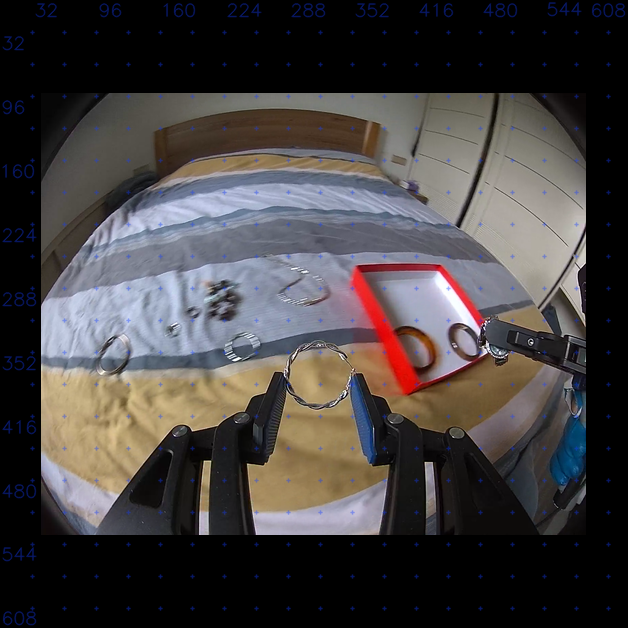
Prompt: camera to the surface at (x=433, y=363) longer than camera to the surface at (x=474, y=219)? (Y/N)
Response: N.

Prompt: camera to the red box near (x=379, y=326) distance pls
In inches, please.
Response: About 10.8 inches.

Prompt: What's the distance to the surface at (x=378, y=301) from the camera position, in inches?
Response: About 13.0 inches.

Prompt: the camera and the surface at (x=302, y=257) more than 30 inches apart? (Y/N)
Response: N.

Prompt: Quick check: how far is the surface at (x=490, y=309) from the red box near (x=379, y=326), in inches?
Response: About 13.1 inches.

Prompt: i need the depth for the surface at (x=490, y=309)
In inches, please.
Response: About 14.4 inches.

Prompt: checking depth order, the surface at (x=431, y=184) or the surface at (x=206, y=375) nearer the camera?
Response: The surface at (x=206, y=375).

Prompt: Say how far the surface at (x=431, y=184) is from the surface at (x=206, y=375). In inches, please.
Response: About 85.3 inches.

